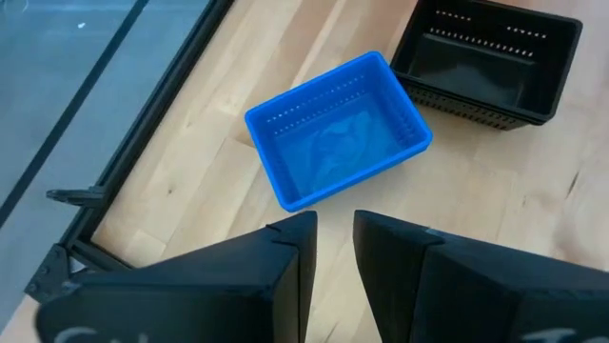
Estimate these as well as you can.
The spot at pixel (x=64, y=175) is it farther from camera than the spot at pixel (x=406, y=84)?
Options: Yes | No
Yes
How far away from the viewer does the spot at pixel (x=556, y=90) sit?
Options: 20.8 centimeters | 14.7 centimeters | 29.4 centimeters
29.4 centimeters
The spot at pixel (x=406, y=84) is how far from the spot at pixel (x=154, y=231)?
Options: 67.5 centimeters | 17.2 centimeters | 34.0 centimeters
34.0 centimeters
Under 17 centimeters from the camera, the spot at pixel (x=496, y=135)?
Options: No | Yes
No
